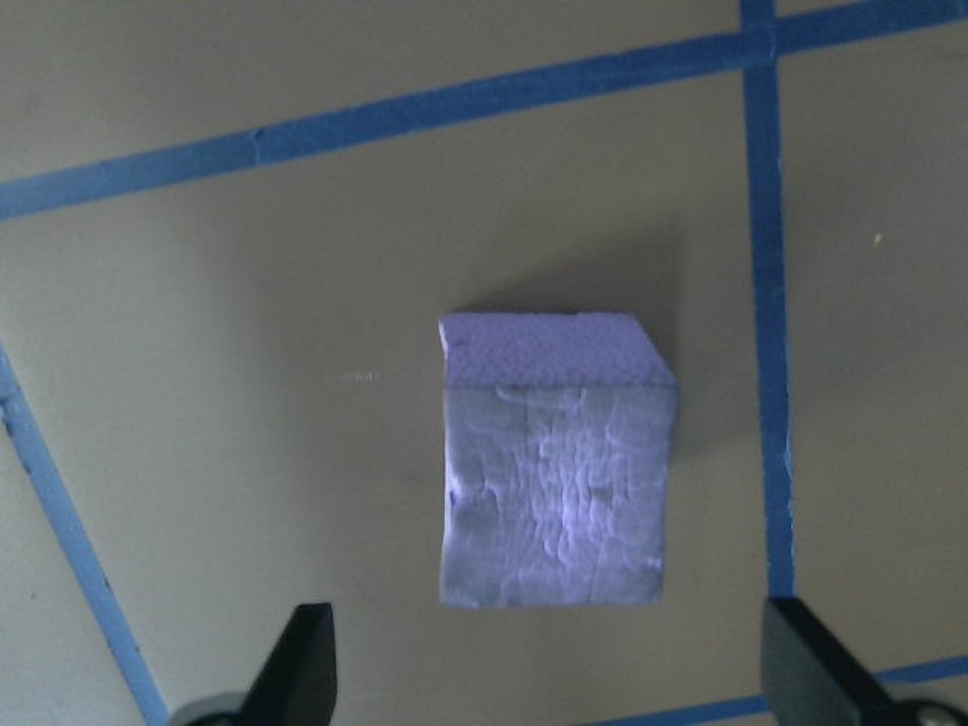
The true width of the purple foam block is 5 cm.
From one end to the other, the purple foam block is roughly 8 cm.
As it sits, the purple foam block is 6 cm tall.
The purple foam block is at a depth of 17 cm.
